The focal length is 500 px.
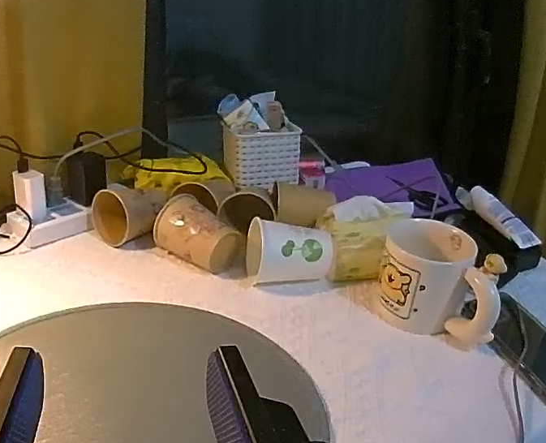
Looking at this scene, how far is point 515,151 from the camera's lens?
111.2cm

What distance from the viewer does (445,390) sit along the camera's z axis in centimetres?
40.3

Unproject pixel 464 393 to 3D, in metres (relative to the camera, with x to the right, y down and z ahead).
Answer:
(0.177, 0.144, 0.400)

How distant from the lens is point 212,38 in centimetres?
85.4

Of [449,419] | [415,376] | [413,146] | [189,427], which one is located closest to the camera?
[189,427]

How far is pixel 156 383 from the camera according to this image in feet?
1.236

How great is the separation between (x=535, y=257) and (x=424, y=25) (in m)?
0.810

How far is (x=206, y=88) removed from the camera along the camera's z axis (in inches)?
34.40

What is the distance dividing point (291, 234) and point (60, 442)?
0.309 meters

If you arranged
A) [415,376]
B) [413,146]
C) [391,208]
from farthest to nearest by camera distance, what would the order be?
[413,146] > [391,208] > [415,376]

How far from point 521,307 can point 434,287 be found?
14.4 cm

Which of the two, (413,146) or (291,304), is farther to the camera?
(413,146)

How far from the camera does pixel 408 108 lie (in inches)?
50.96

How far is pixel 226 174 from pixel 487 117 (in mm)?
760

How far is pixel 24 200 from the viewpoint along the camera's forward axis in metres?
0.570

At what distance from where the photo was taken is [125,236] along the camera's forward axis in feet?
1.892

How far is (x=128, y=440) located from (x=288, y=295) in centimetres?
24.8

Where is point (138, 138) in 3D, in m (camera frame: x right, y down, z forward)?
(-0.192, -0.121, 0.696)

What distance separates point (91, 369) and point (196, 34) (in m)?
0.637

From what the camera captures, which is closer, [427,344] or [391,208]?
[427,344]

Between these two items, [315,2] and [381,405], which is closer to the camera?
[381,405]

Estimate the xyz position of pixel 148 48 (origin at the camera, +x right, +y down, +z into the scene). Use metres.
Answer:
(-0.171, -0.253, 0.679)

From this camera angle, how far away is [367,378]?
0.415 metres
